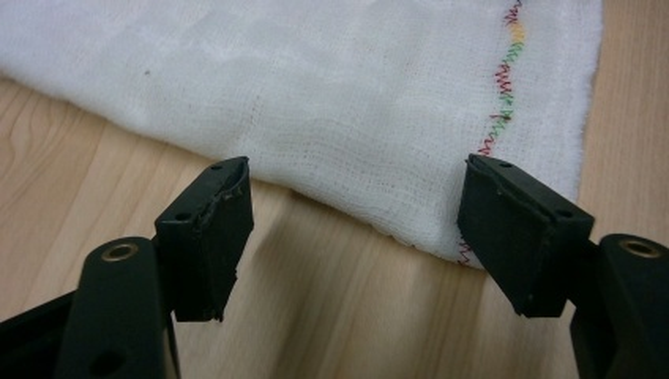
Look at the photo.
From where the picture was taken, pixel [452, 229] is about 107 millimetres away.
Pixel [474, 209] appears at a camera distance of 89 millimetres.
Checking pixel [163, 27] against pixel [19, 171], the one with less depth is pixel [19, 171].
The camera's distance to pixel [259, 239] comes out to 110 millimetres.
